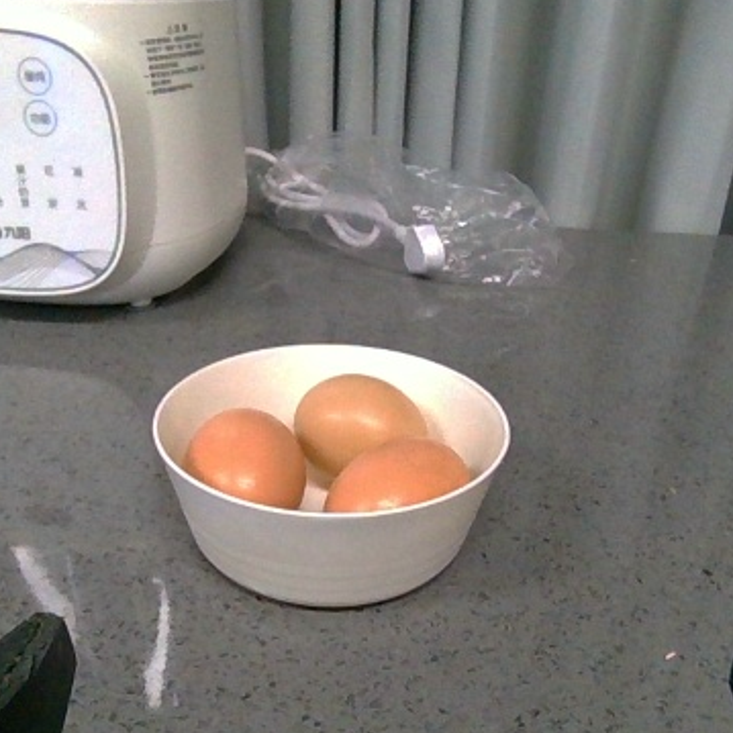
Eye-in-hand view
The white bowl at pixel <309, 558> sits 0.138 m from the gripper's fingertips.
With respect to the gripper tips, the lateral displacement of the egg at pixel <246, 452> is 0.034 m to the left.
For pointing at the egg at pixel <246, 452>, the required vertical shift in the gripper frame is down.
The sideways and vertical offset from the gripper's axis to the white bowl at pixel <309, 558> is 0.012 m to the left and 0.075 m down.
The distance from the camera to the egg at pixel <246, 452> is 0.268 m.
